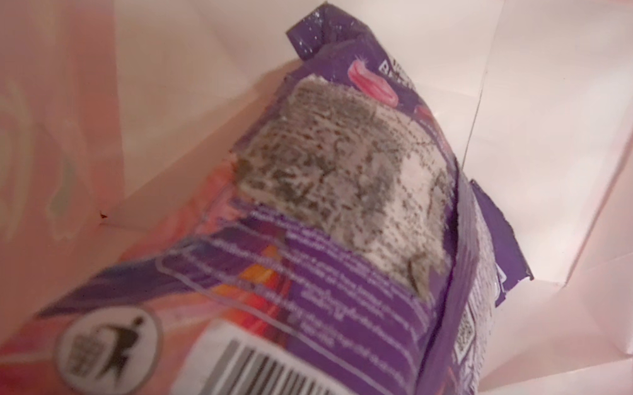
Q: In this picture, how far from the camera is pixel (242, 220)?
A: 98 millimeters.
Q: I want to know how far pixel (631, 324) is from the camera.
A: 184 millimeters.
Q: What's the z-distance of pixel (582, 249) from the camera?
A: 200 millimeters.
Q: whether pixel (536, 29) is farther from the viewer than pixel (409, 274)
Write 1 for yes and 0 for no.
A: 1
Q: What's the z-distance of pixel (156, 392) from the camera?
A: 67 millimeters.
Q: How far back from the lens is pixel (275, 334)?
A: 75 millimeters.
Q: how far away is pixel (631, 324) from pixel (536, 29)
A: 143 millimeters.
